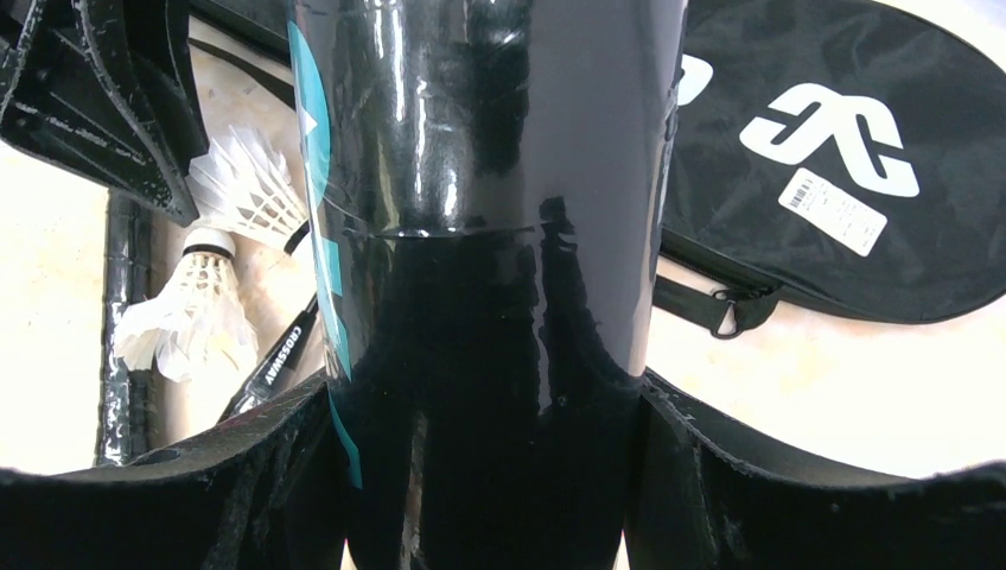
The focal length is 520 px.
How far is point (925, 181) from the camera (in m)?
0.323
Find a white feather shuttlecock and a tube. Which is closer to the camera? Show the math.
White feather shuttlecock: pixel (249, 204), depth ≈ 28.1 cm
Tube: pixel (486, 106), depth ≈ 6.3 cm
Compare the depths: 6.3 < 28.1
Closer to the camera: tube
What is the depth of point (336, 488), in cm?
11.7
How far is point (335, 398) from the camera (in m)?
0.092
